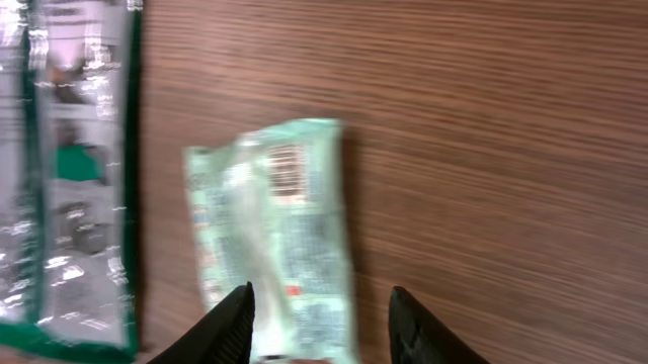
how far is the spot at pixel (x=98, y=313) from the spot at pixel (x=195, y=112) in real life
approx. 14.6 cm
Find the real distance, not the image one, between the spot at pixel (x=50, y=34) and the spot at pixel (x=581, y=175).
approx. 29.5 cm
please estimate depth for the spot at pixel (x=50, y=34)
approx. 19.7 cm
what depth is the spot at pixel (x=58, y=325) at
approx. 21.7 cm
